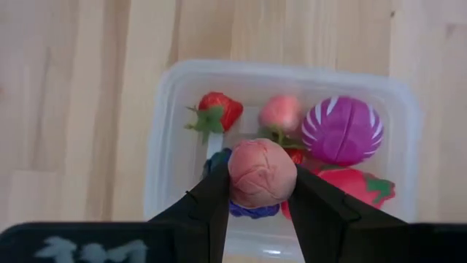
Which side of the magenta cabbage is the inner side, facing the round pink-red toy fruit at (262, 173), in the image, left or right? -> left
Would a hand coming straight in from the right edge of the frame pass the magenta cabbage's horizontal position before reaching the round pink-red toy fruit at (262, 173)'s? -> yes
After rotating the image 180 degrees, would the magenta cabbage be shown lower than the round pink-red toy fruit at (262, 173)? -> yes
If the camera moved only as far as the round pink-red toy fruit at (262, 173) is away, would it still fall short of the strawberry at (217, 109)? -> yes
